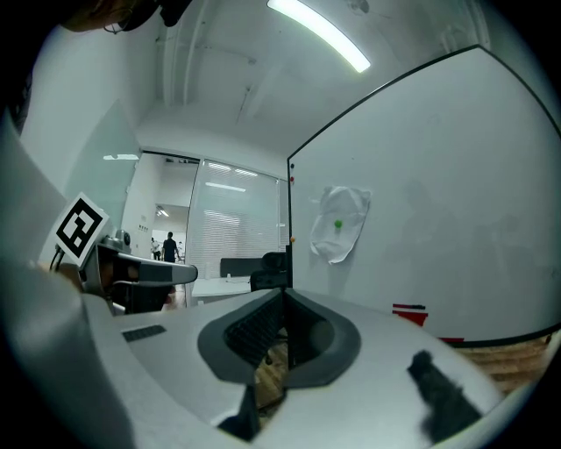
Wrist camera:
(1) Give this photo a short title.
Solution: Gripper view of an office whiteboard
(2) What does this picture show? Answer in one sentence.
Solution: It shows a wide-angle view from behind a dark gripper above a pale table, facing a large whiteboard and a glass-walled office space.
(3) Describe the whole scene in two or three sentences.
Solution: A fisheye view shows an office-like room with a large whiteboard on the right and a pale table in front, with a dark gripper at the bottom. A crumpled white sheet with a green spot on it hangs on the whiteboard, and a black and white square marker stands at the left. Through a doorway in the background, people can be seen in another area.
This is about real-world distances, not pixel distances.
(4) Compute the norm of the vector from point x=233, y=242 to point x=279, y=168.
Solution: My estimate is 1.61 metres.
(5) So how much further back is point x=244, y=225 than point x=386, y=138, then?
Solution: The gap is 1.54 metres.
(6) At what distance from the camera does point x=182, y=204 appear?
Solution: That's 2.81 metres.
